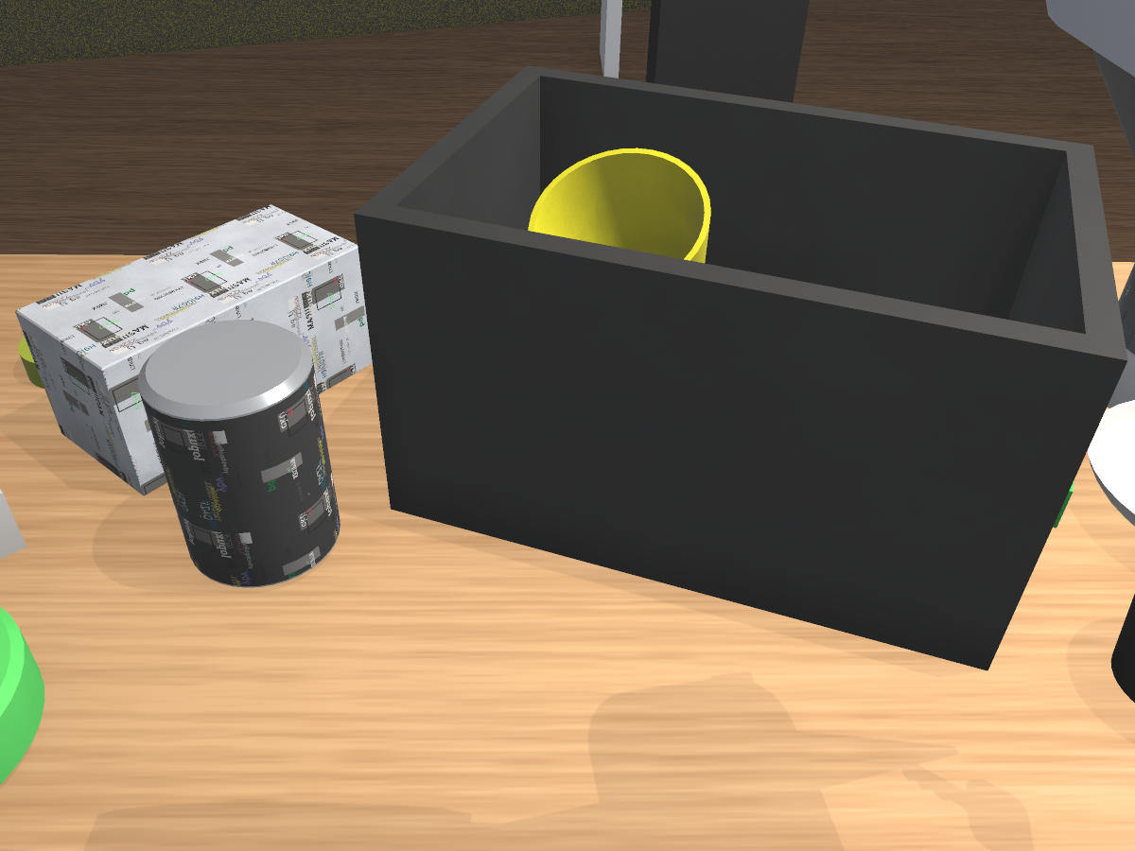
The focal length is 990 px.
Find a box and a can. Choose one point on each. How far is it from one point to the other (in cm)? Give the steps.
Box: pixel (177, 296), depth: about 52.6 cm
Can: pixel (243, 450), depth: about 42.2 cm
Offset in the image plane: about 10.5 cm
Depth offset = 52.6 - 42.2 = 10.4 cm
Straight-line distance = sqrt(offset in the image plane^2 + depth offset^2) = sqrt(10.5^2 + 10.4^2) = 14.8 cm
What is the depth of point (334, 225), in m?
2.074
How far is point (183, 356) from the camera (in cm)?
43.6
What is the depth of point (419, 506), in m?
0.513
